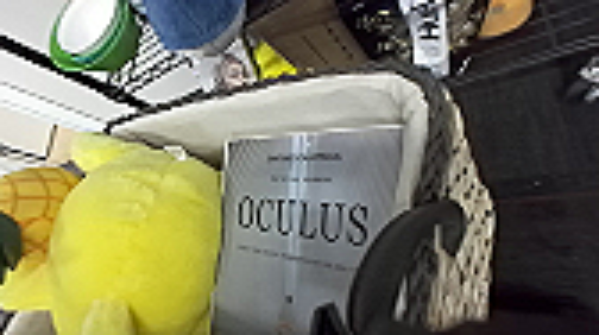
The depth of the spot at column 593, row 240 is 61.3 cm.
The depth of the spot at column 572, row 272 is 61.9 cm.
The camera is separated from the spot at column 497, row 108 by 77.6 cm.
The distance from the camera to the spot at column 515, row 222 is 69.1 cm.
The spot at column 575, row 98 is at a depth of 68.9 cm.
